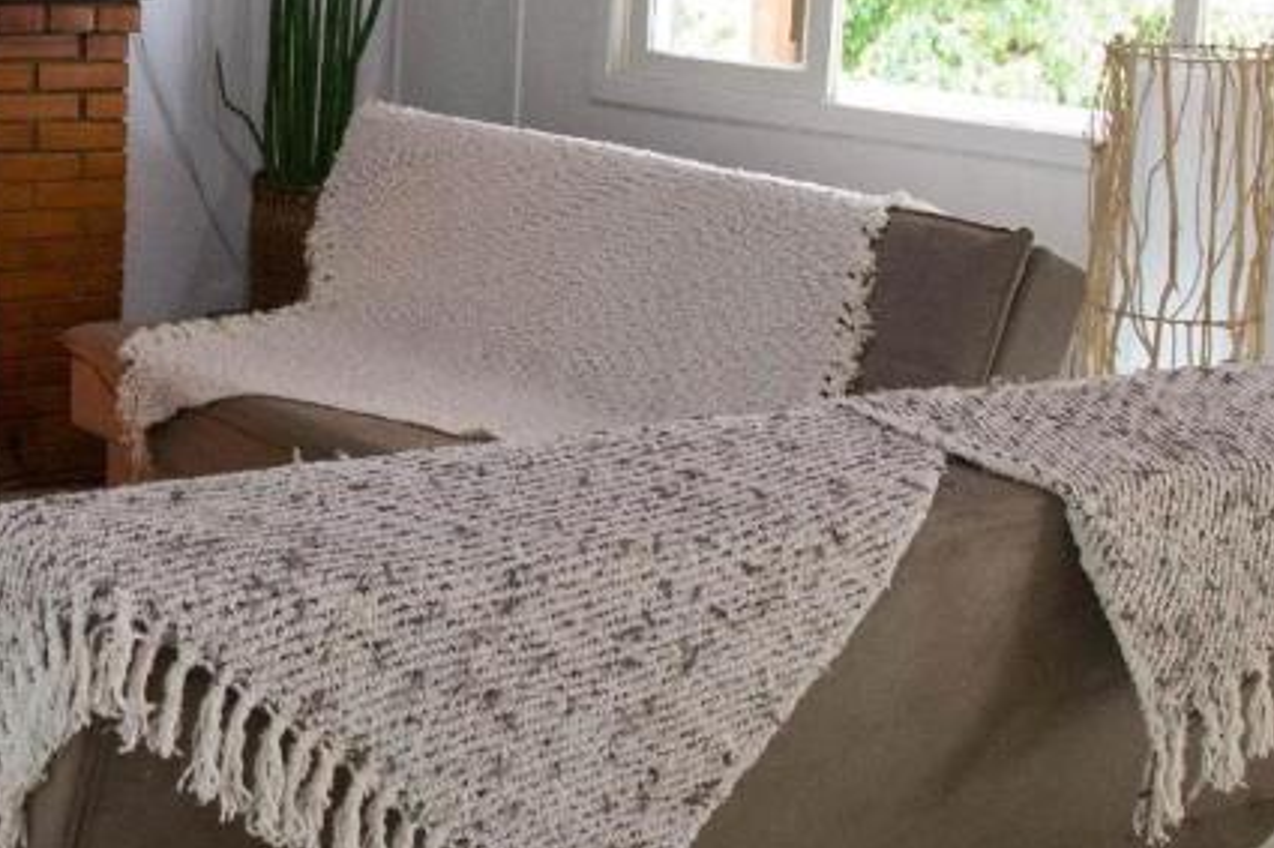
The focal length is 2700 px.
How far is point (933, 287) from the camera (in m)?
4.391
